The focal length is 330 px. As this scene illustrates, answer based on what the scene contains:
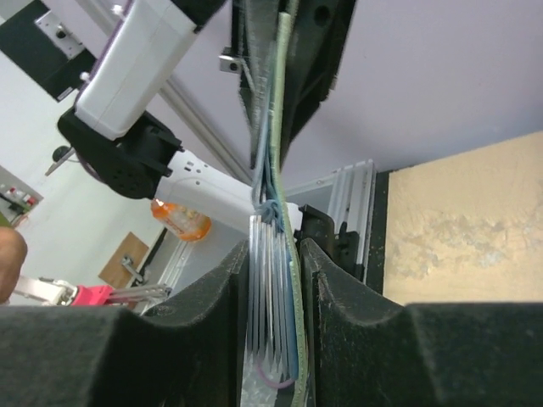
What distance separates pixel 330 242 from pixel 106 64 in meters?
0.354

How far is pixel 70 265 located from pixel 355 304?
9.162ft

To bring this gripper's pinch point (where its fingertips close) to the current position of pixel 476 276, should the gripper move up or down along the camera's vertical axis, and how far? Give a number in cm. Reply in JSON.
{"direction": "down", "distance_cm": 7.6}

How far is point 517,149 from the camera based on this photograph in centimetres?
53.8

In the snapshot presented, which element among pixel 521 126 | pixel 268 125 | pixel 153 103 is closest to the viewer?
pixel 268 125

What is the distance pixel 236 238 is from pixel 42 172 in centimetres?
220.7

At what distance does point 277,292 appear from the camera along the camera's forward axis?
0.121m

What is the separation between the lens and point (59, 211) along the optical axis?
239.9 centimetres

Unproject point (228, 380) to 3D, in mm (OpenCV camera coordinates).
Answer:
(-12, 43, 83)

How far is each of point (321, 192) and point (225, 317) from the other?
2.279 ft

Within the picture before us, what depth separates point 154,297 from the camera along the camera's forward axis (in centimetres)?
84.7

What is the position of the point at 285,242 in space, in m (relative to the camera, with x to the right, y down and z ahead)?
(0.003, 0.013, 0.126)

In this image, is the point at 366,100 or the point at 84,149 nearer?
the point at 84,149

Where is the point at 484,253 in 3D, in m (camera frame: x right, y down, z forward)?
(0.287, 0.063, 0.455)

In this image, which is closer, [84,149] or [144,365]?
[144,365]

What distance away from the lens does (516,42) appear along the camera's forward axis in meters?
0.491

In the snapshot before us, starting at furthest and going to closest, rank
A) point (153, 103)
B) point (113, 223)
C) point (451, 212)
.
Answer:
1. point (113, 223)
2. point (153, 103)
3. point (451, 212)

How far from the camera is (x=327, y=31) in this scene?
189mm

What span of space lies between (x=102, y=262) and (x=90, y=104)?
8.455 ft

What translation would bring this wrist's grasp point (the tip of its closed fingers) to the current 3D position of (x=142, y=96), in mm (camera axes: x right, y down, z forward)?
(-136, -129, 187)

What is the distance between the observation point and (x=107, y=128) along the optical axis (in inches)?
14.22

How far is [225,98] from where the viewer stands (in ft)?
2.278

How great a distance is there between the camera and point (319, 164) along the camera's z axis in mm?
770

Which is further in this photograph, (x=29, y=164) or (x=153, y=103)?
(x=29, y=164)

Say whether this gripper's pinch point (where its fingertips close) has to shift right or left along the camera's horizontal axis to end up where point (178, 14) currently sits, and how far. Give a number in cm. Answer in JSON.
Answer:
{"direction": "left", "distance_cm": 7.9}

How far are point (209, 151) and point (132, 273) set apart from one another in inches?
91.42

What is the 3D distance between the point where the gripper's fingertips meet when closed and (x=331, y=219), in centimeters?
36.7
